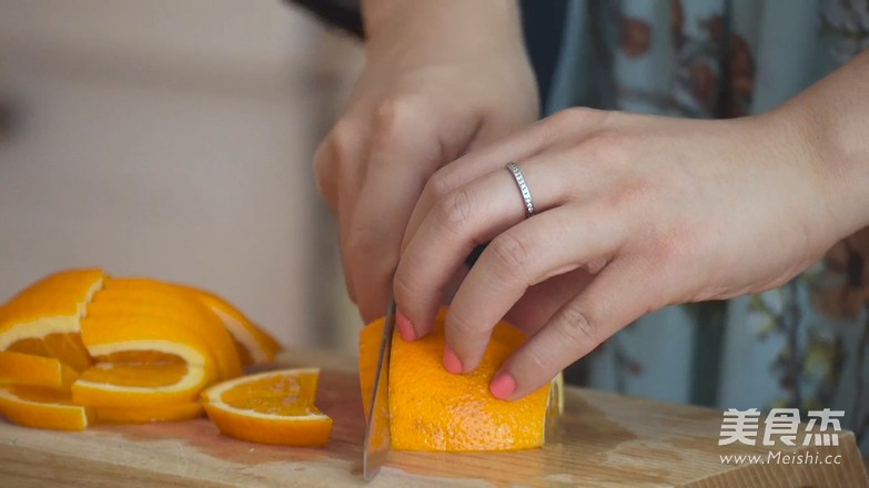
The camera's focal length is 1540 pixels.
* **the silver ring at <522, 187> depth (from camera):** 19.4 inches
* **physical length of the silver ring at <522, 187>:** 0.7 inches
